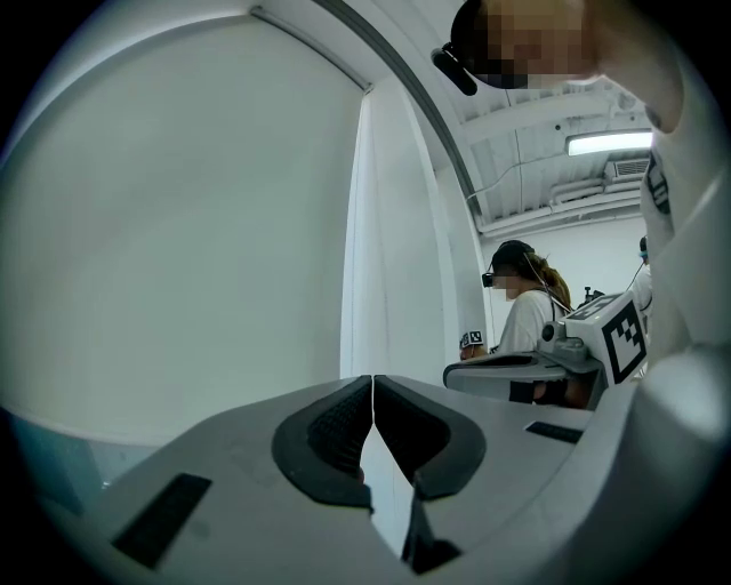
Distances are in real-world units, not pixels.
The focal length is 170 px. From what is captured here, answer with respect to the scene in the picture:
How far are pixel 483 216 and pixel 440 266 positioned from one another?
2.385 meters

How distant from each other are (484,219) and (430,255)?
8.000 ft

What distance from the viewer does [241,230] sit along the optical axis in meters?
0.209

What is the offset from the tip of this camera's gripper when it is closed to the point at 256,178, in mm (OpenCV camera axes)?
(-196, -242, 118)

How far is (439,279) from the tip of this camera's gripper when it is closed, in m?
0.217

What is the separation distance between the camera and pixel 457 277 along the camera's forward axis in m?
1.026

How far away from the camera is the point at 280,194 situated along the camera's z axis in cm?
26.1

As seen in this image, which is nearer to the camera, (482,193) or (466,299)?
(466,299)

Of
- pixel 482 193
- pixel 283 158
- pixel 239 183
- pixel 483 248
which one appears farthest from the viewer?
pixel 483 248

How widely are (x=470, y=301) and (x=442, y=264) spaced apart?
0.838 m

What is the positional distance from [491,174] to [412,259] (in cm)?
217.1

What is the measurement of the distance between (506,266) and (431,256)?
1.697 ft

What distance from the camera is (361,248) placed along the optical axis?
385mm

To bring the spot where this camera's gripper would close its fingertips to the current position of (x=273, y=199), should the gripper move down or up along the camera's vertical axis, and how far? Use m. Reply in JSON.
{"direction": "up", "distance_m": 0.210}

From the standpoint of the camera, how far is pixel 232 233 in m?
0.199

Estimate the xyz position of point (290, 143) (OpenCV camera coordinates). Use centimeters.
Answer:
(-16.6, -31.6, 28.2)

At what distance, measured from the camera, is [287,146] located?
0.276 metres

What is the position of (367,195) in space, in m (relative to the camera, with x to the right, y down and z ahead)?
(-0.003, -0.252, 0.421)

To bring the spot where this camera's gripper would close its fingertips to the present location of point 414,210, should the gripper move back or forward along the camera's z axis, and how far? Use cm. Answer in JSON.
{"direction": "forward", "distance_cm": 22.6}

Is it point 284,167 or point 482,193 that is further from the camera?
point 482,193

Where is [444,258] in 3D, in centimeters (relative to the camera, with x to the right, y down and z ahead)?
(14.3, -6.1, 30.4)

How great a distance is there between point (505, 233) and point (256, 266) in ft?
9.314

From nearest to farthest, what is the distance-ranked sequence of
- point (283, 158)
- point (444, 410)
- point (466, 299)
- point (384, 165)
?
1. point (444, 410)
2. point (283, 158)
3. point (384, 165)
4. point (466, 299)

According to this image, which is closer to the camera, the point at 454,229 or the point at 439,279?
the point at 439,279

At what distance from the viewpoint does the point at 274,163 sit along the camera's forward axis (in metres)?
0.254

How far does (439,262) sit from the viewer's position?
0.285m

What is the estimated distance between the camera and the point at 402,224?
349mm
